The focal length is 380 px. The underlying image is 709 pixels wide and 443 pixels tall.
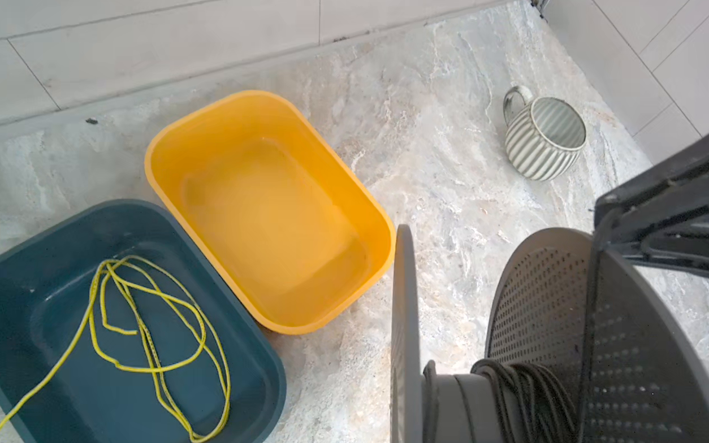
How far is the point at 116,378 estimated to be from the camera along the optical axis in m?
0.367

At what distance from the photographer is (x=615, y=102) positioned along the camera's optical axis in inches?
26.66

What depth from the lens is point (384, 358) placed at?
1.329 ft

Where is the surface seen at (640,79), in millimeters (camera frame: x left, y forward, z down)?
(-506, 630, -234)

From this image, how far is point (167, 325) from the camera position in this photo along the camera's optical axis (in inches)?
15.42

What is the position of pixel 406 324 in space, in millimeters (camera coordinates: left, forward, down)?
(-13, 90, 24)

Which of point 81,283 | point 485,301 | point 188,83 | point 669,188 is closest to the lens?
point 669,188

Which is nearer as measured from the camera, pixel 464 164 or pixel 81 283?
pixel 81 283

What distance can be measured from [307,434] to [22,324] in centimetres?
26.7

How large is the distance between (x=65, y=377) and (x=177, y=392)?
0.092 metres

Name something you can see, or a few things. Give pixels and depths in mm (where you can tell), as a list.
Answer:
- thin black cable [534,426]
- ribbed mug [544,138]
- loose yellow cord [163,321]
- yellow bin [156,156]: 407 mm

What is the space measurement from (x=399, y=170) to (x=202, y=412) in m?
0.338

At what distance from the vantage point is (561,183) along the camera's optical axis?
54.1 cm

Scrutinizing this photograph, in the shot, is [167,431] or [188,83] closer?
[167,431]

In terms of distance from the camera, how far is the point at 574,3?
696mm

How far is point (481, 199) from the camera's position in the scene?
0.510 metres

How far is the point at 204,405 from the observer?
1.197 ft

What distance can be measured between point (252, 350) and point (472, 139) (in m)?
0.396
